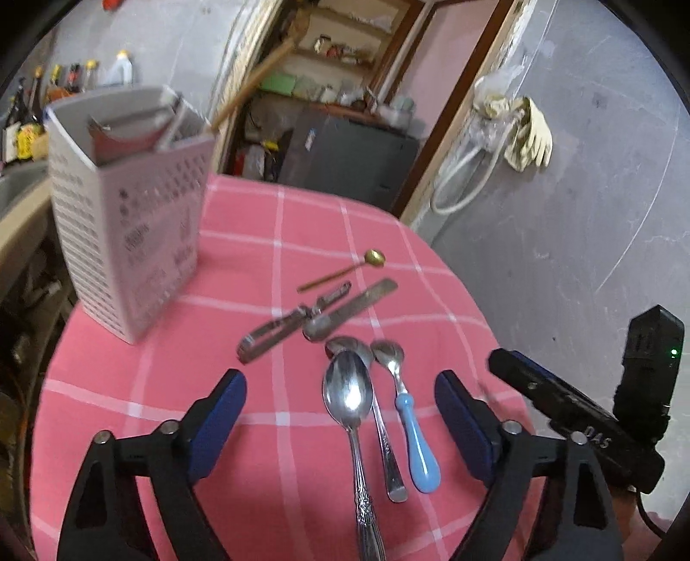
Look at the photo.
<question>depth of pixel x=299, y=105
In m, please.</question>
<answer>Approximately 1.515 meters</answer>
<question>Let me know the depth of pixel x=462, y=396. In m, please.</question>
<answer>Approximately 0.087 meters</answer>
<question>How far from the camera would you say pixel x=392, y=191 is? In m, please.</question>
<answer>Approximately 1.238 meters</answer>
